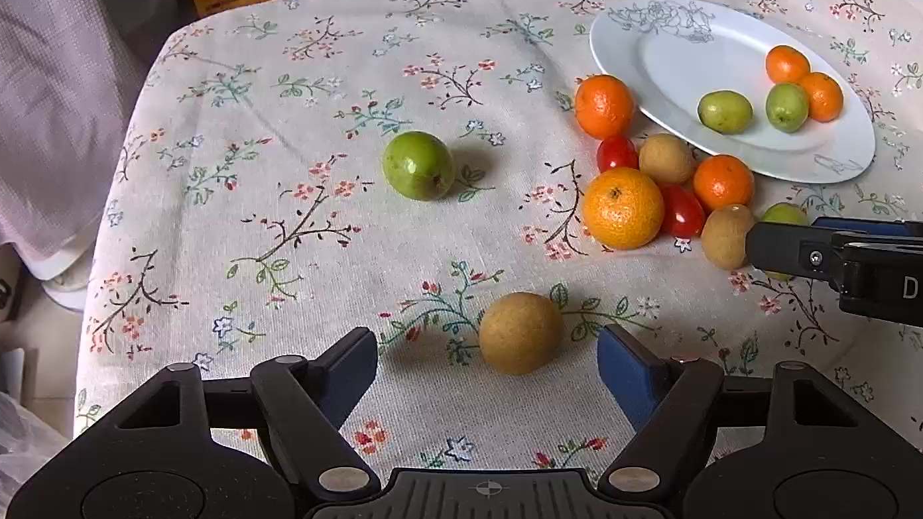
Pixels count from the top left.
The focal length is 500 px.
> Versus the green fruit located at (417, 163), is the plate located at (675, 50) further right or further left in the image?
right
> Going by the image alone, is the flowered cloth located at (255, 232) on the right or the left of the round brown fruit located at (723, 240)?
left
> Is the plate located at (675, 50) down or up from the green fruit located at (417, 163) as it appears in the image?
up
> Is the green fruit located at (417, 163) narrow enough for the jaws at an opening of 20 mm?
no
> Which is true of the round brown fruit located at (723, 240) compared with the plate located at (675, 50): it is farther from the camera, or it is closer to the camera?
closer
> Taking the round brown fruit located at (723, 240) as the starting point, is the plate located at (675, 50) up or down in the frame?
up
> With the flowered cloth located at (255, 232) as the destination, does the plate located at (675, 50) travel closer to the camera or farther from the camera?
closer
